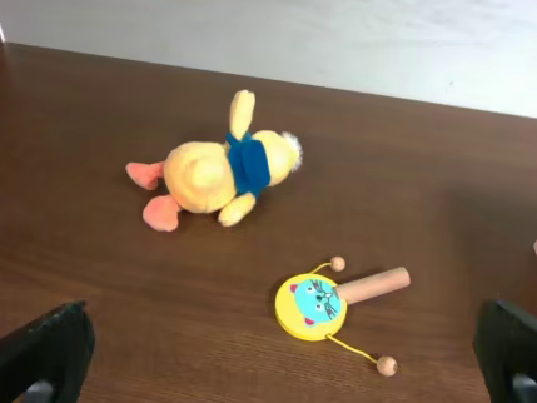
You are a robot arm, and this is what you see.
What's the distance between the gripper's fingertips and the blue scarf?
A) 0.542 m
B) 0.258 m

B

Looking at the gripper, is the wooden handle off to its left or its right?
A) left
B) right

B

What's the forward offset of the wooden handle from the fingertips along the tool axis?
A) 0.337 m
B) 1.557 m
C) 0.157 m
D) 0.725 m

C

